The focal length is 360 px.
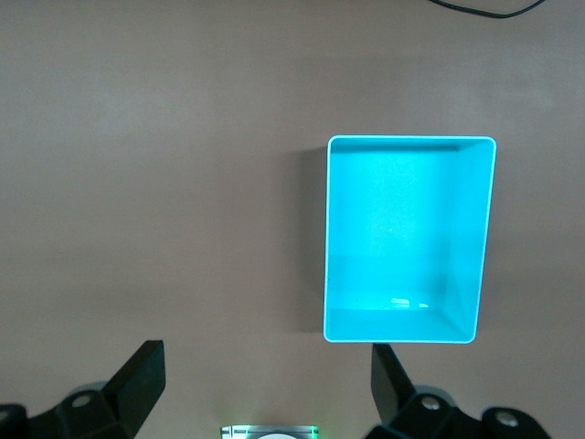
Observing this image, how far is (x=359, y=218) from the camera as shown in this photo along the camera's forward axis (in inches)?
23.81

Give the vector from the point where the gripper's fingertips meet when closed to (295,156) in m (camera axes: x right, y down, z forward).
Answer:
(0.012, -0.166, 0.424)

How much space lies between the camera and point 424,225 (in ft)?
1.981

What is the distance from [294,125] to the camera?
57.9 centimetres

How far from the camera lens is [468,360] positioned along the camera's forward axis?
0.647m

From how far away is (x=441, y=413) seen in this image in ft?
0.326

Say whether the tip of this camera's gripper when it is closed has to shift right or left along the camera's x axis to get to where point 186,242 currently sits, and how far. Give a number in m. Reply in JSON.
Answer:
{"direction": "left", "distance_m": 0.179}

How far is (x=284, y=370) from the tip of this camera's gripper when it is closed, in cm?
54.0

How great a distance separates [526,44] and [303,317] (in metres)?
0.577

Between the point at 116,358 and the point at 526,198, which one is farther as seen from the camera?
the point at 116,358

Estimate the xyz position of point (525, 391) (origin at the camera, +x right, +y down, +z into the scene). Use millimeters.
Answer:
(431, 320, 655)

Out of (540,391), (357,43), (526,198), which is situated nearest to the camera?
(357,43)

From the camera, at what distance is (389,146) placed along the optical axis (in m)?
0.578

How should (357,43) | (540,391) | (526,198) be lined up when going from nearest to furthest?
(357,43) → (526,198) → (540,391)

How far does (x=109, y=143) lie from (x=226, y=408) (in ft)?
1.732

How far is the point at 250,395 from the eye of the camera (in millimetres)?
667

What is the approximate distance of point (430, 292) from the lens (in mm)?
625

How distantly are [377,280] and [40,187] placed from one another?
1.990ft

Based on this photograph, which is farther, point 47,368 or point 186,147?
point 47,368

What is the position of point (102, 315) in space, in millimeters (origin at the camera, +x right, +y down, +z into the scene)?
(-352, 172, 643)

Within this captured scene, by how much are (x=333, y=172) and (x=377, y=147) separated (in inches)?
3.26

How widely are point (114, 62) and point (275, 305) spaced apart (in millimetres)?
485

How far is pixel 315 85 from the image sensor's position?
56.7 centimetres

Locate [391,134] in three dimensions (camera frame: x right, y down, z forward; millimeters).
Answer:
(159, -141, 579)

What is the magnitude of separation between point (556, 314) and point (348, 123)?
1.648 feet

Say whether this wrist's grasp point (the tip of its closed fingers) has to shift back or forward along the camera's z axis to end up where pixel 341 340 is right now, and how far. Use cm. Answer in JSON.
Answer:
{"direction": "forward", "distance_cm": 36.8}

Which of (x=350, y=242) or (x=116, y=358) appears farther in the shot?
(x=116, y=358)
